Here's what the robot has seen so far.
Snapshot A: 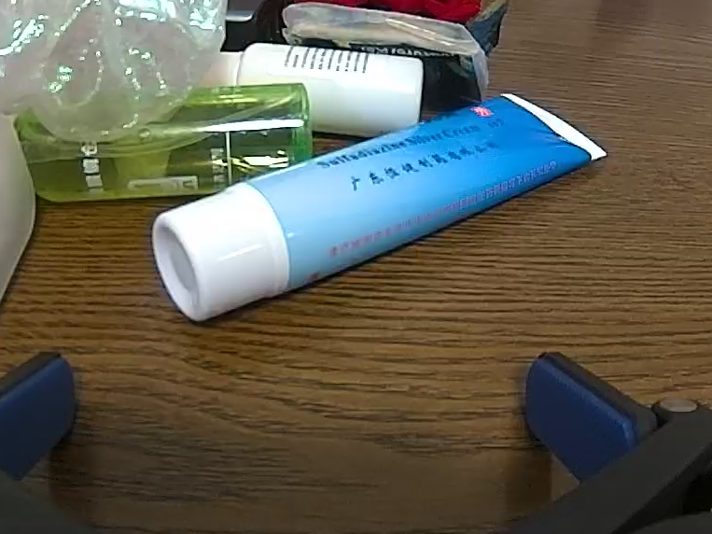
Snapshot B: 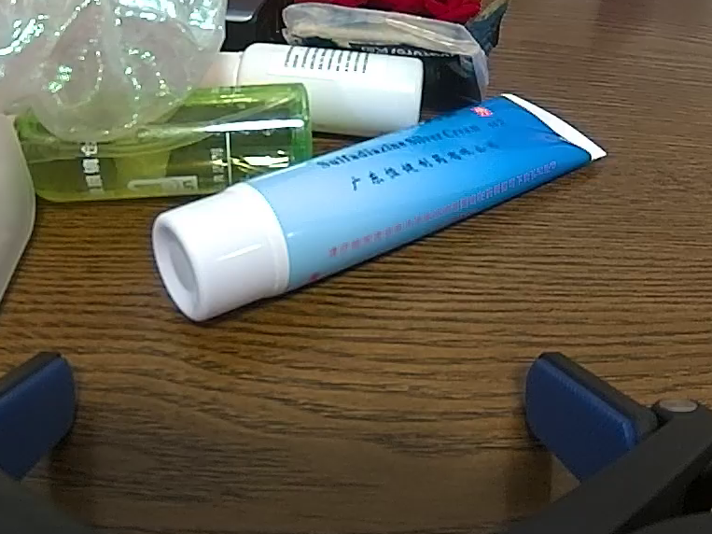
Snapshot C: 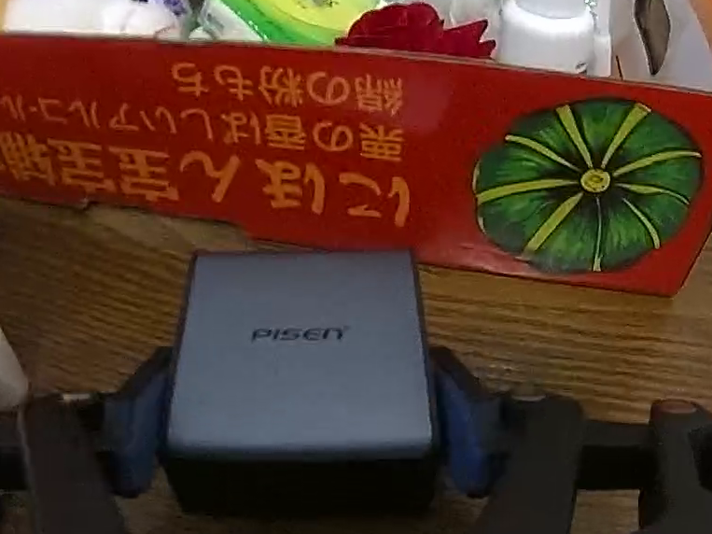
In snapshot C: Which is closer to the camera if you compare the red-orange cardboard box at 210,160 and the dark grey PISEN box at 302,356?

dark grey PISEN box

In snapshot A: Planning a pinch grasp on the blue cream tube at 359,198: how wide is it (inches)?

1.2

